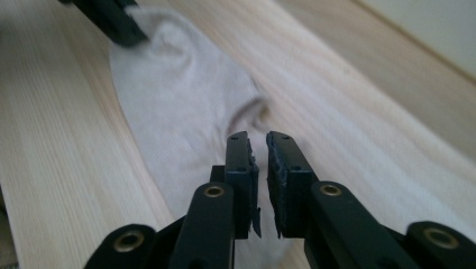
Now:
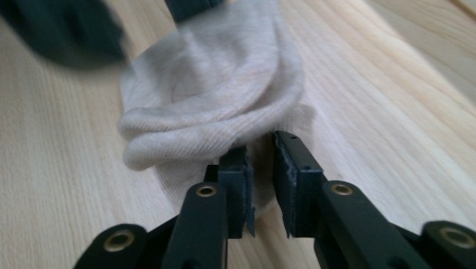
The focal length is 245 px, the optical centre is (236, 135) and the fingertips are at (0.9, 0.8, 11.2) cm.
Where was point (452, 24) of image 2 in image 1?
[339, 9]
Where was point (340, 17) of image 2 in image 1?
[252, 15]
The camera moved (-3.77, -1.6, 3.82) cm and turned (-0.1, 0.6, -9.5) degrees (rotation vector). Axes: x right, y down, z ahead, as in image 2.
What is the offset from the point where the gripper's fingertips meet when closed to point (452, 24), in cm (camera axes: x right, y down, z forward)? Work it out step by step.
Match in image 1: (339, 9)
Lens distortion: small
With the camera's turn undone = (339, 9) rotated by (0.1, -0.6, 9.5) degrees = (355, 28)
Shift in x = 355 - 452 = -97 px
Pixels from centre = 355 - 236 = 119 px
Depth = (focal length × move right - pixels from centre × move ahead) / shift = (245 × (-3.77) - 119 × 3.82) / (-97) = (-923.65 - 454.58) / (-97) = -1378.23 / (-97) = 14.2 cm
Right of the camera = (x - centre x) × depth / focal length = (452 - 236) × 14.2 / 245 = 12.5 cm
Down from the camera = (y - centre y) × depth / focal length = (24 - 135) × 14.2 / 245 = -6.4 cm
Offset = (right, down, depth) - fingertips = (12.5, -6.4, 14.2) - (0.9, 0.8, 11.2) = (11.6, -7.2, 3.0) cm
If I closed now, would that point be between the fingertips? no
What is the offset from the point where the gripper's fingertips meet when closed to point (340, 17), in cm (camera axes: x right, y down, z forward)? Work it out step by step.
Match in image 1: (252, 15)
Lens distortion: small
With the camera's turn undone = (252, 15) rotated by (0.1, -0.6, 9.5) degrees = (269, 19)
Shift in x = 269 - 340 = -71 px
Pixels from centre = 269 - 236 = 33 px
Depth = (focal length × move right - pixels from centre × move ahead) / shift = (245 × (-3.77) - 33 × 3.82) / (-71) = (-923.65 - 126.06) / (-71) = -1049.71 / (-71) = 14.8 cm
Right of the camera = (x - centre x) × depth / focal length = (340 - 236) × 14.8 / 245 = 6.3 cm
Down from the camera = (y - centre y) × depth / focal length = (17 - 135) × 14.8 / 245 = -7.1 cm
Offset = (right, down, depth) - fingertips = (6.3, -7.1, 14.8) - (0.9, 0.8, 11.2) = (5.4, -7.9, 3.6) cm
If I closed now, would that point be between the fingertips? no
